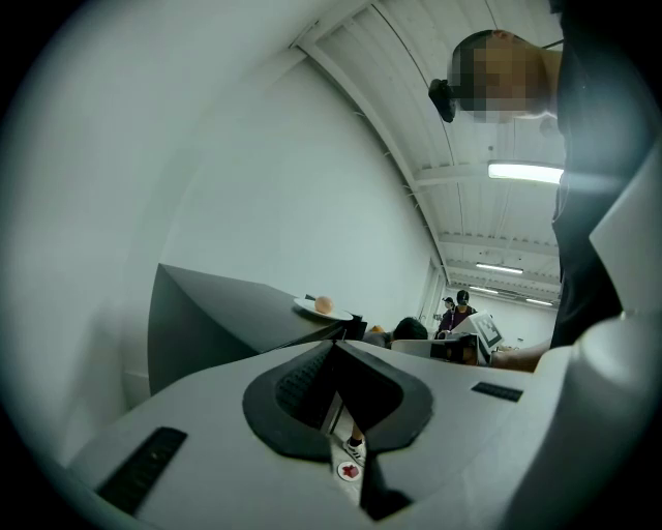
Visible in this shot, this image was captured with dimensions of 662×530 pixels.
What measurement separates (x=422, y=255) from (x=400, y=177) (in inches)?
60.78

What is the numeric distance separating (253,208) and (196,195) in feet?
0.942

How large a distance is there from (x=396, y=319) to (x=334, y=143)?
2.353 m

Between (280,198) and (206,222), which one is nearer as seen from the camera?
(206,222)

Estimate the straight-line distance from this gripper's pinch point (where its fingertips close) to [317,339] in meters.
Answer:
0.145

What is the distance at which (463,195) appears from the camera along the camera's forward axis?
67.85 inches

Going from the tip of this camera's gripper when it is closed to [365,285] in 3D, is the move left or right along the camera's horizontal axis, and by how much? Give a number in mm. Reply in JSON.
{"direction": "right", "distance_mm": 331}

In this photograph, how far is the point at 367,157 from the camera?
130.2 cm

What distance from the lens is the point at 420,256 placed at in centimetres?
260.2

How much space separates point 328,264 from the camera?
114.7 centimetres

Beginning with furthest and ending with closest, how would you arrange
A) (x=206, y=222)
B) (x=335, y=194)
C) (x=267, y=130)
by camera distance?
(x=335, y=194), (x=267, y=130), (x=206, y=222)

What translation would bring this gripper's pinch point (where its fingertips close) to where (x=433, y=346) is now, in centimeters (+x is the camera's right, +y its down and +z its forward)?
(13.2, 5.9, 6.7)

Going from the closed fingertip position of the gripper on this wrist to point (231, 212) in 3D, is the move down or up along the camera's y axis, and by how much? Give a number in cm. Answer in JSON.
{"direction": "up", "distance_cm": 30.4}

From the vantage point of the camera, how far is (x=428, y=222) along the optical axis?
7.729ft

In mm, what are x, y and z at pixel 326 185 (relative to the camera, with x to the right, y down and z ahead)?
(-36, -553, 1031)

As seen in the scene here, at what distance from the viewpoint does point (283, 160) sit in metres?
0.798

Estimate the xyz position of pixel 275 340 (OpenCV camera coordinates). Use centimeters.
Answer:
(-6.0, 8.2, 15.3)

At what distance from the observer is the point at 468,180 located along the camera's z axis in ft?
4.334

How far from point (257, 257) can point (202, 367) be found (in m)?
0.709

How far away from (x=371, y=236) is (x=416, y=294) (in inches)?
76.17

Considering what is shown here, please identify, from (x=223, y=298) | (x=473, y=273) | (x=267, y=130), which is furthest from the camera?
(x=473, y=273)

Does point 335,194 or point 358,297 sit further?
point 358,297

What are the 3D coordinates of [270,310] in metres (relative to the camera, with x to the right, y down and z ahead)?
(-0.109, 0.083, 0.264)

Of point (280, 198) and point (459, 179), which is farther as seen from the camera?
point (459, 179)

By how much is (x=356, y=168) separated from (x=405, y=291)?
1.925 metres

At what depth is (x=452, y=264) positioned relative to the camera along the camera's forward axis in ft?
12.340

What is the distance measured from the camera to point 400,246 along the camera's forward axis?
6.465 ft
